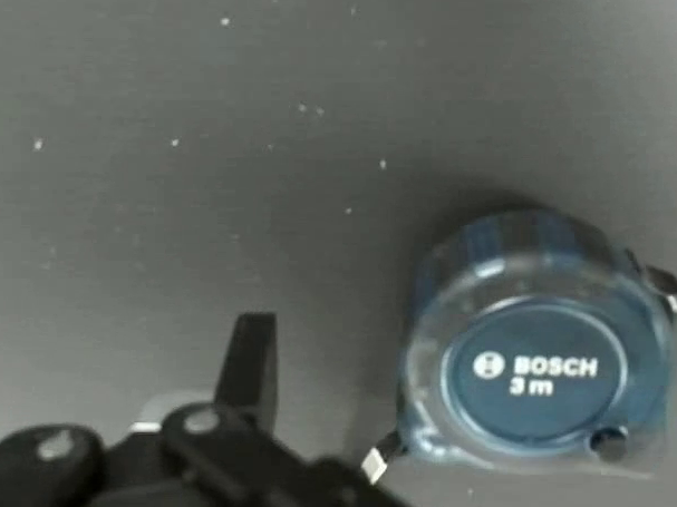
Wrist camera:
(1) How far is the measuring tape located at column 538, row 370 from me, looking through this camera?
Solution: In this image, the depth of the measuring tape located at column 538, row 370 is roughly 18cm.
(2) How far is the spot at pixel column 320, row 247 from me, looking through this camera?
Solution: In this image, the depth of the spot at pixel column 320, row 247 is roughly 22cm.
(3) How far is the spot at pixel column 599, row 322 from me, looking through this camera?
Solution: In this image, the depth of the spot at pixel column 599, row 322 is roughly 18cm.
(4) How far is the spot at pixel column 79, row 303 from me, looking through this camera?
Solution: In this image, the depth of the spot at pixel column 79, row 303 is roughly 23cm.
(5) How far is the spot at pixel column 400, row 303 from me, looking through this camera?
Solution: In this image, the depth of the spot at pixel column 400, row 303 is roughly 22cm.
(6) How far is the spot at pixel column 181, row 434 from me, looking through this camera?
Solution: In this image, the depth of the spot at pixel column 181, row 434 is roughly 11cm.
